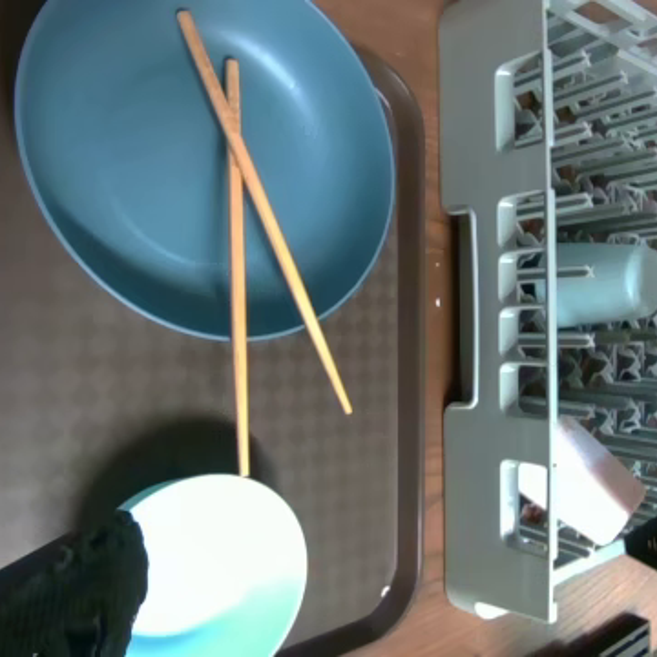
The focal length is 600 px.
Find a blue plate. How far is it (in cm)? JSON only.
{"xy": [119, 137], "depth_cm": 31.2}
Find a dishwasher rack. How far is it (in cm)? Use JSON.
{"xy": [619, 139], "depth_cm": 57.6}
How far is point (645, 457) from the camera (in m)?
0.618
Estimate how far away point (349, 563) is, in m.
0.413
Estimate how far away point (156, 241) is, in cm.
32.6
